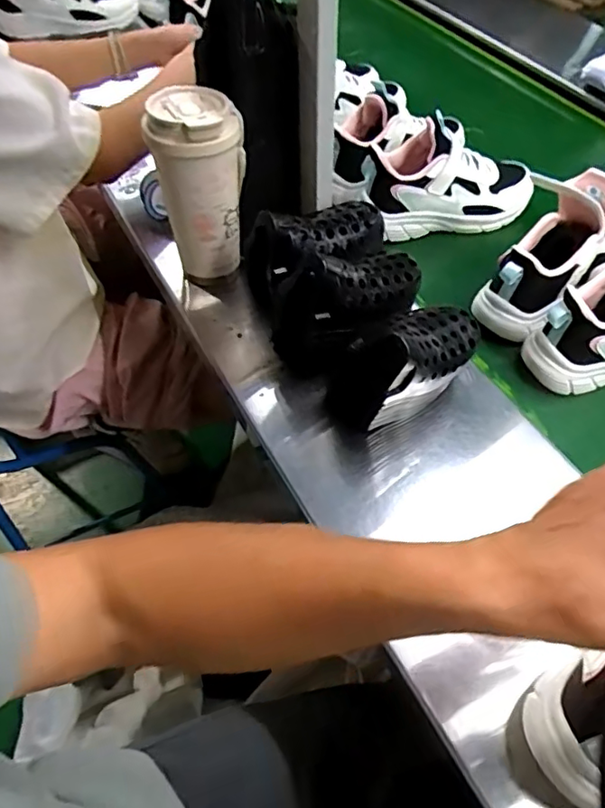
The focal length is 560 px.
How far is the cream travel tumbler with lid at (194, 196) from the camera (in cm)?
58.0
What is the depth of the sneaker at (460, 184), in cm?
72.4
